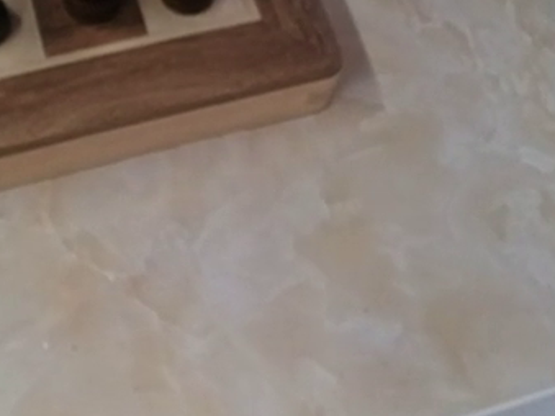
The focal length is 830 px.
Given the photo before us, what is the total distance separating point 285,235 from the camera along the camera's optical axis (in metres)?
0.25

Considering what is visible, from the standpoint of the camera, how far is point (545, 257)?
25.8cm

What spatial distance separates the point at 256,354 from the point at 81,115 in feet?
0.27

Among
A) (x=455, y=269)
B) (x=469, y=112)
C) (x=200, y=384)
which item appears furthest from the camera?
(x=469, y=112)

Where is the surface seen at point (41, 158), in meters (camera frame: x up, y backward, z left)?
(0.014, -0.231, 0.067)

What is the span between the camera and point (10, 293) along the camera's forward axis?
23.1 centimetres

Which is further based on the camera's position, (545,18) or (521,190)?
(545,18)

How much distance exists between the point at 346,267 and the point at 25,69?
110mm

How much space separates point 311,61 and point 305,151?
0.100 ft

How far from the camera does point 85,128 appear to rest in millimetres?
227

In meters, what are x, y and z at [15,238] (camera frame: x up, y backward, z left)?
(-0.009, -0.237, 0.077)

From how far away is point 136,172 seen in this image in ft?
0.82

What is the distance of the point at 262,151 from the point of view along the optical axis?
0.845 feet

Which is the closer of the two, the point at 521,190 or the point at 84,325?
the point at 84,325

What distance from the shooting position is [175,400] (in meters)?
0.23

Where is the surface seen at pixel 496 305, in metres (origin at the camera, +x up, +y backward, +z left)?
(-0.029, -0.250, -0.067)

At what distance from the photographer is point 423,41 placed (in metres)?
0.28

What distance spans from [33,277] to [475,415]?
134 mm

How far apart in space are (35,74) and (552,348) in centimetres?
17.3

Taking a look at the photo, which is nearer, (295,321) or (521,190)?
(295,321)

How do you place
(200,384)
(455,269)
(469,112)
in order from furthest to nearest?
1. (469,112)
2. (455,269)
3. (200,384)

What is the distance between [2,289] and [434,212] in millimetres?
132

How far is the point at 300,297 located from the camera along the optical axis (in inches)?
9.55
